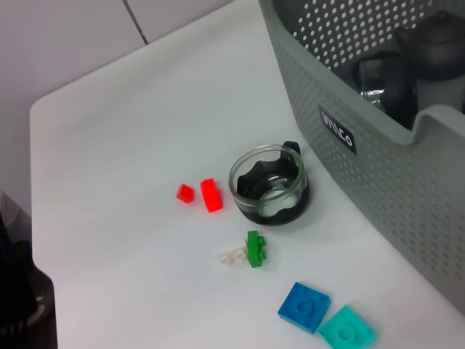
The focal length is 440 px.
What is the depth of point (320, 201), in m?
0.433
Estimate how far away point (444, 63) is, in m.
0.469
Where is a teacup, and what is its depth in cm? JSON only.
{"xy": [270, 185], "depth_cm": 45.8}
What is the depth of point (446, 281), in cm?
30.9
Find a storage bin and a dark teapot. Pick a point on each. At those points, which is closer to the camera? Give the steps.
Storage bin: at (378, 145), depth ≈ 28.8 cm
Dark teapot: at (436, 43), depth ≈ 46.6 cm
Depths: 28.8 < 46.6
Closer to the camera: storage bin
